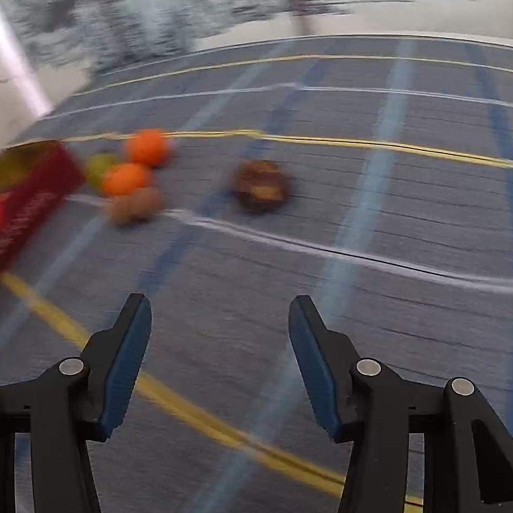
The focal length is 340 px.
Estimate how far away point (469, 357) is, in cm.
10.7
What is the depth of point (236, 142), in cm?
30.1
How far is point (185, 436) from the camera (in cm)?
12.5
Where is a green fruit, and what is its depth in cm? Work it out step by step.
Position in the image: (99, 163)
Endpoints: (88, 183), (107, 152)
Size in pixels = sqrt((107 - 88)^2 + (183 - 152)^2) = 36 px
True size: about 3.3 cm
Distance = focal length * true size / size in pixels = 340 * 3.3 / 36 = 31.2 cm
